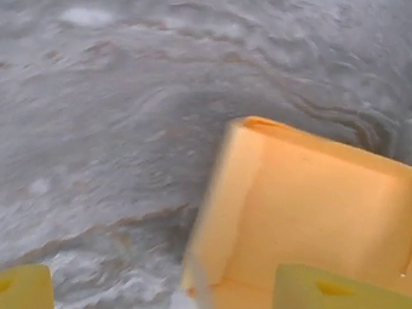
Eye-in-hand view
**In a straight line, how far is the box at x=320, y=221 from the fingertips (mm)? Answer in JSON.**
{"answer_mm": 251}

